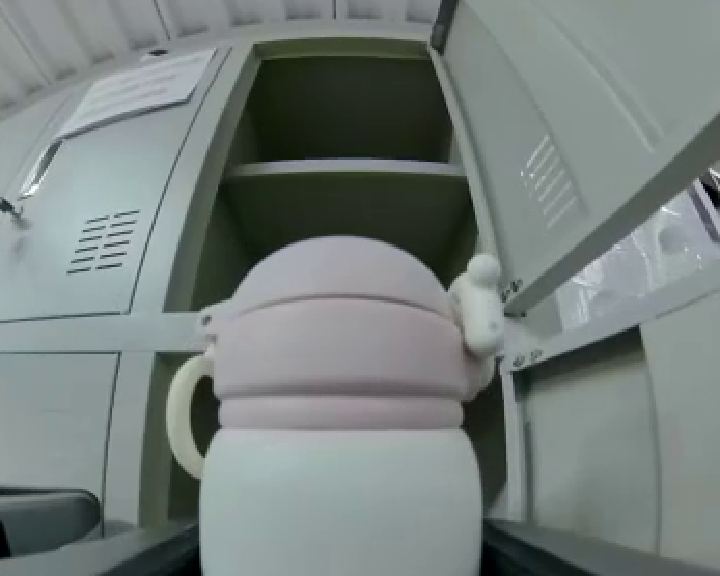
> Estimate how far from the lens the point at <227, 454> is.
~5.2 centimeters.
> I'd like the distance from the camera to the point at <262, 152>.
~55.5 centimeters.
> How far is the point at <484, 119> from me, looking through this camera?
~29.2 centimeters.
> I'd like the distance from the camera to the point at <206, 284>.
~29.7 centimeters.
